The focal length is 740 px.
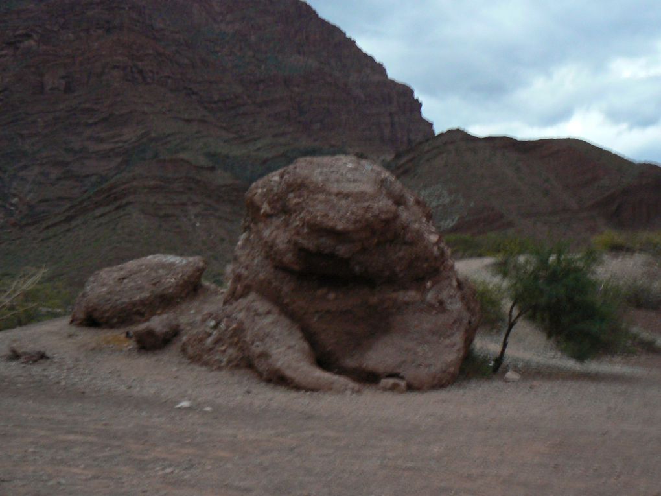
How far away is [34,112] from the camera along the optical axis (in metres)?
64.5

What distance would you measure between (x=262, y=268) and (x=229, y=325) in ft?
3.20

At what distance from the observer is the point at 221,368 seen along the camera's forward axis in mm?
10547

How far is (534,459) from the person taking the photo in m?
5.76

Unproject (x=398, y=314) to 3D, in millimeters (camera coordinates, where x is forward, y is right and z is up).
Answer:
(10781, 999, -975)

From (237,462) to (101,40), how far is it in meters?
70.4

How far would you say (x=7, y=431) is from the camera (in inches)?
245

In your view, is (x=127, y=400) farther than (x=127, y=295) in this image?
No

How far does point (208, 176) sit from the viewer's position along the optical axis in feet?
181

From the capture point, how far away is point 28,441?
5.82m

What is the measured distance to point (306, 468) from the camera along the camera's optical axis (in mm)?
5477

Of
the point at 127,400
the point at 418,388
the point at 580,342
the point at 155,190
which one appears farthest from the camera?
the point at 155,190

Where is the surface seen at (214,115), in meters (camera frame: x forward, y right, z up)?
(70.31, -11.08, 12.66)

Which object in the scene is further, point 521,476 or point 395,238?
point 395,238

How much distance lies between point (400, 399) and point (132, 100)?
199 ft

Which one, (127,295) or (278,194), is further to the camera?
(127,295)

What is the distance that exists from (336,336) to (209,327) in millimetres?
2018

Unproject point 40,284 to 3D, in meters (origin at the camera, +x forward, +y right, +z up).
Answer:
(26.78, -10.52, -1.34)

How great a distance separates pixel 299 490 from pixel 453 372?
19.3ft

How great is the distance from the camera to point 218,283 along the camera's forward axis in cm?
3491

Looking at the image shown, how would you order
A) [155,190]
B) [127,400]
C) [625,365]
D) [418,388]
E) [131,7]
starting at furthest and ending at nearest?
[131,7] > [155,190] > [625,365] > [418,388] > [127,400]

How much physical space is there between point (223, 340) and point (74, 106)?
5945 centimetres

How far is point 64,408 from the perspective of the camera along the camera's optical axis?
7645 millimetres
